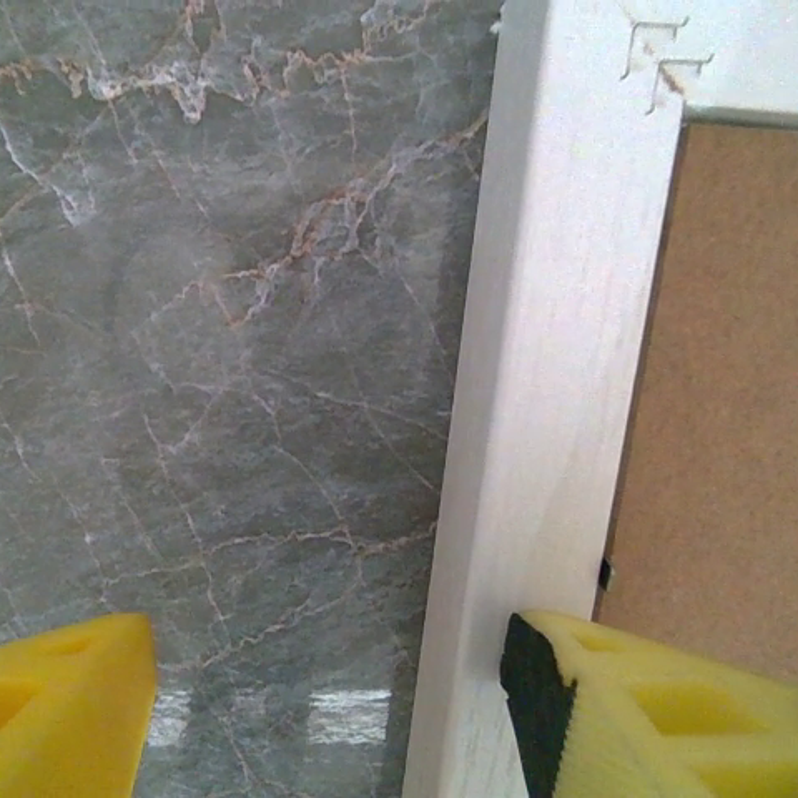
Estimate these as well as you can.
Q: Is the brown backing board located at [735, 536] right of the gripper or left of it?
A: right
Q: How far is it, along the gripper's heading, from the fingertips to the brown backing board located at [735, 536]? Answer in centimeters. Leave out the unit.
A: 1.6
